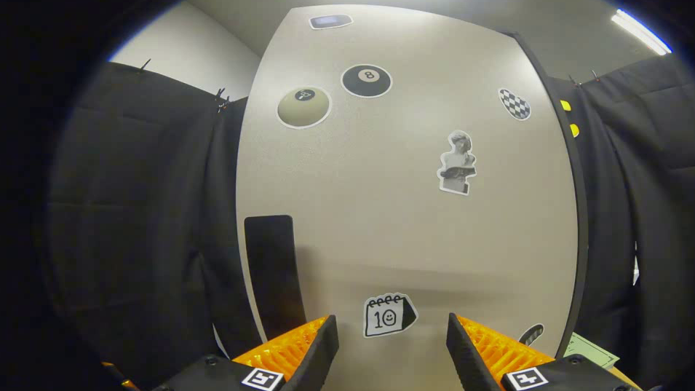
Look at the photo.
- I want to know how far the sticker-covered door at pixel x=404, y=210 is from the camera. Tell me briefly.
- Estimated at 6.3 inches.
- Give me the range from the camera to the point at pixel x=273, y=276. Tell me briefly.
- I'd say 5.9 inches.
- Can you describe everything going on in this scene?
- A pale, flat panel that looks like a door fills the middle of the view, with several stickers on it, including pool balls, a statue bust and a calendar page, plus a dark rectangle near its left edge. Black cloth hangs on both sides, with clips along the top. Two gripper fingers with orange ribbed pads and black-and-white markers reach in from the bottom.
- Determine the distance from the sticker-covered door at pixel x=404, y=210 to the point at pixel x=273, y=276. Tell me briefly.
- About 4.2 inches.
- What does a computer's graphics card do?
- It processes and produces the images that are shown on the screen.
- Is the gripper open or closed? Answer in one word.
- Open
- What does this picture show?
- It shows a robot gripper with orange pads in front of a pale, sticker-decorated panel that looks like a door, with black cloth hanging on either side.
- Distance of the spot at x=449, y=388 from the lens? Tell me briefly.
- Its depth is about 5.1 inches.
